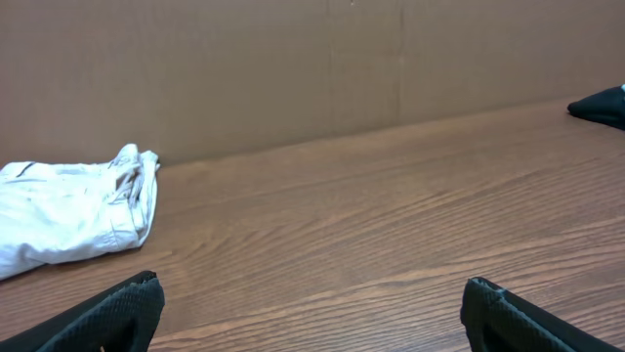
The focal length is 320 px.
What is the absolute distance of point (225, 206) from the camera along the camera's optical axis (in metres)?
0.46

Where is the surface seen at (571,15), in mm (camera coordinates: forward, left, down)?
(660, -542, -340)

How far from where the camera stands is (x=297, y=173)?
1.734 feet

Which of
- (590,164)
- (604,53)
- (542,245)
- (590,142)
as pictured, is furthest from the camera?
(604,53)

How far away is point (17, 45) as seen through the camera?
0.48 meters

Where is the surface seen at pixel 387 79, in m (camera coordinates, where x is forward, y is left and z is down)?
(0.635, -0.147, -0.195)

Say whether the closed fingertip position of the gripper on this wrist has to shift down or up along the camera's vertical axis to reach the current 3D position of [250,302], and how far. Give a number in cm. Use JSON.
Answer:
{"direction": "down", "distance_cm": 8.7}

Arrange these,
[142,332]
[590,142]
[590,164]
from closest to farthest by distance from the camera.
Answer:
[142,332] → [590,164] → [590,142]

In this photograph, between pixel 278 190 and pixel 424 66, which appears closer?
pixel 278 190

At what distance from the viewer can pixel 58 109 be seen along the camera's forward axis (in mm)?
535

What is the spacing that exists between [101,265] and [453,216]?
1.405ft

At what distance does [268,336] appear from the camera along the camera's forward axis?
27.1 cm

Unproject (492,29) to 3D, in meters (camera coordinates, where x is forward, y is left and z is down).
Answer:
(0.637, -0.363, -0.298)

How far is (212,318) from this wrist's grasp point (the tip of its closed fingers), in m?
0.24

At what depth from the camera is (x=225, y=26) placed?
53.1 centimetres

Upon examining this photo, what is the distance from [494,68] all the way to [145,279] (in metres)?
0.78

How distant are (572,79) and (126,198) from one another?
939 millimetres

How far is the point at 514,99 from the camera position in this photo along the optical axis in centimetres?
71.9

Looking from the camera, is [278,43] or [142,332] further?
[278,43]

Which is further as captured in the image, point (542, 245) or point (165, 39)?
point (165, 39)

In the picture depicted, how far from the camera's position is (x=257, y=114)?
24.02 inches

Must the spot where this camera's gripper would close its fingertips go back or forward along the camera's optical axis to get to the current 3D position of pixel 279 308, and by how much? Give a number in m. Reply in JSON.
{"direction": "forward", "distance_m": 0.200}

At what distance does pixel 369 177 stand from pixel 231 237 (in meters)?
0.23

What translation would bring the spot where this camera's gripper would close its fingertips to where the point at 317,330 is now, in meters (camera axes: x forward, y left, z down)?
(0.178, -0.005, 0.098)

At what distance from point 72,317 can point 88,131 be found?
0.62m

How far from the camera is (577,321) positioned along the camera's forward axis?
0.850 ft

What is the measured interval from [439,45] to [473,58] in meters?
0.09
